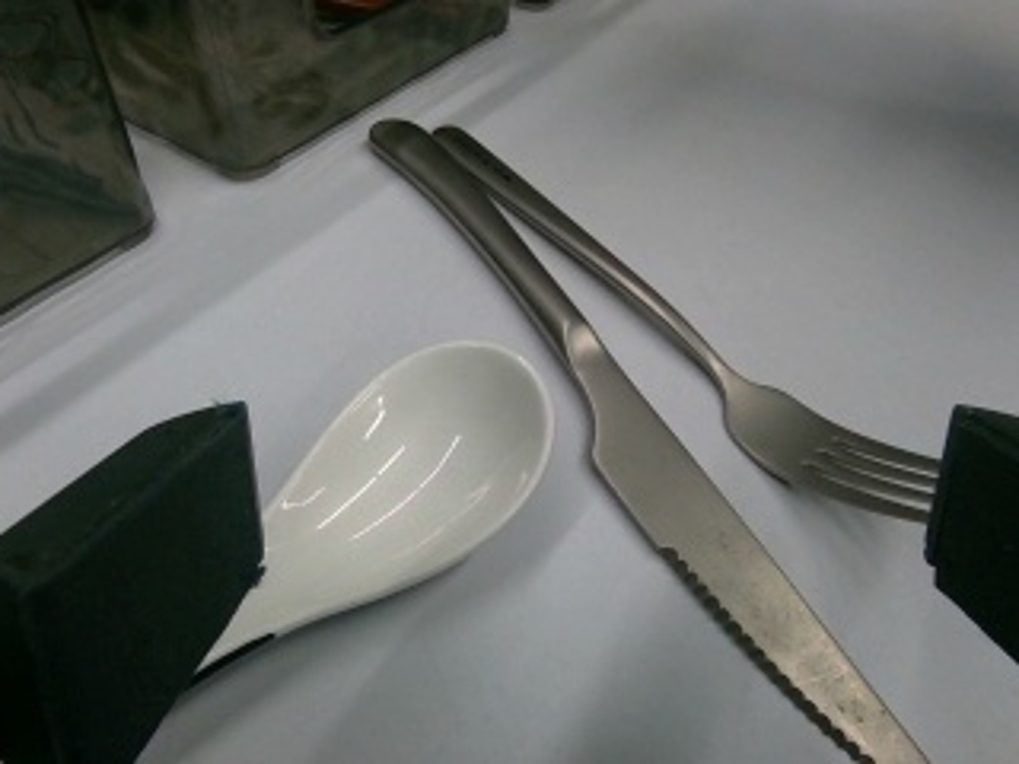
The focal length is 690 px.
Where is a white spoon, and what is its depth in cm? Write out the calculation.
Pixel: (415, 475)
Edge pixels: (228, 661), (525, 363)
Apparent size = √((525 − 228)² + (661 − 363)²) = 421 px
Actual size ≈ 7.6 cm
Distance from the camera = focal length × actual size / apparent size = 690 × 7.6 / 421 = 12.5 cm
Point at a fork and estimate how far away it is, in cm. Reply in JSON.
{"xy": [819, 456], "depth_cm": 15.9}
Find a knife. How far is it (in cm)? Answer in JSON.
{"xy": [689, 520], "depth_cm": 14.6}
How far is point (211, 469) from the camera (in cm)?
7.2
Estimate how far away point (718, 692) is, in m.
0.13
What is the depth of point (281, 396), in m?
0.16
